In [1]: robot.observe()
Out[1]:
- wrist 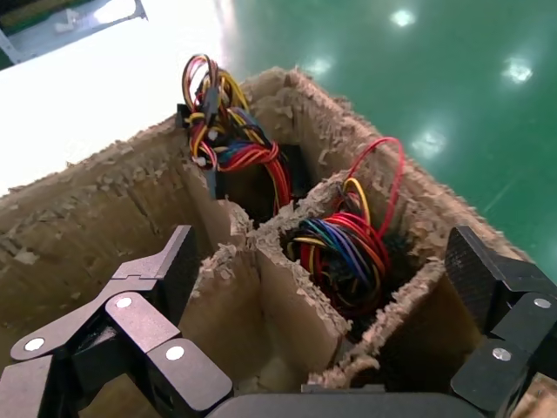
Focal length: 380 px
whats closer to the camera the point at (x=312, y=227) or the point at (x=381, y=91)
point at (x=312, y=227)
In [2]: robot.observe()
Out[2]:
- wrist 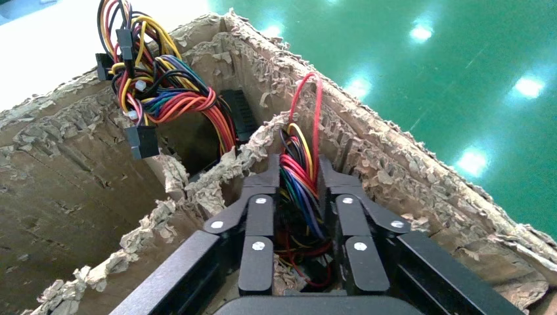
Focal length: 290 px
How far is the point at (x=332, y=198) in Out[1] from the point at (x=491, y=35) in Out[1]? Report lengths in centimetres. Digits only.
206.3
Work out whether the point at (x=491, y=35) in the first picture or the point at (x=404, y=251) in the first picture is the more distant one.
point at (x=491, y=35) in the first picture
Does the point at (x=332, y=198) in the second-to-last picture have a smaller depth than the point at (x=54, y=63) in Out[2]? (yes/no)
yes
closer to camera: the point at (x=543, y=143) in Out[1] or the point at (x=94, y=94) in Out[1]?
point at (x=94, y=94) in Out[1]
